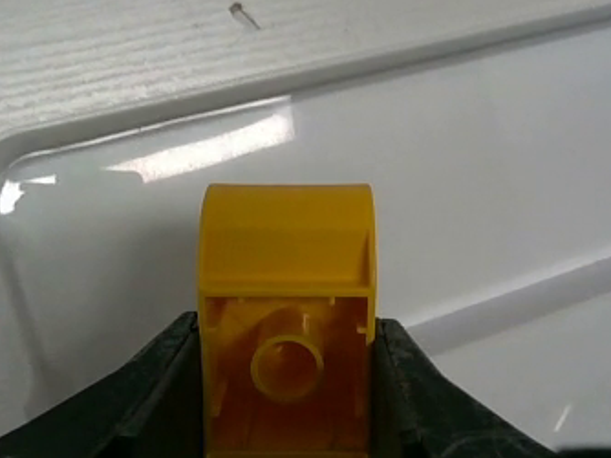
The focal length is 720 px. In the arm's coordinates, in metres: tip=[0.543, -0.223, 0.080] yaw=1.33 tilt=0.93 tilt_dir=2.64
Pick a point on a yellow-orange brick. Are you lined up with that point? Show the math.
Yellow-orange brick: at (289, 237)
Going straight down, the gripper lands at: (291, 333)
Offset right in the picture ≈ -0.005 m
Offset up in the picture ≈ 0.019 m
Picture right, in the arm's axes = (cos(yaw), sin(yaw)) = (cos(1.33), sin(1.33)) = (0.238, 0.971)
Picture up, in the arm's axes = (-sin(yaw), cos(yaw)) = (-0.971, 0.238)
Move = offset right * picture right + offset up * picture up = -0.005 * (0.238, 0.971) + 0.019 * (-0.971, 0.238) = (-0.020, 0.000) m
New position = tip + move = (0.543, -0.223) + (-0.020, 0.000) = (0.523, -0.223) m
Distance to move = sqrt((-0.020)^2 + 0.000^2) = 0.02000 m
Lined up (within 0.02 m)? 0.02000 >= 0.02, so no
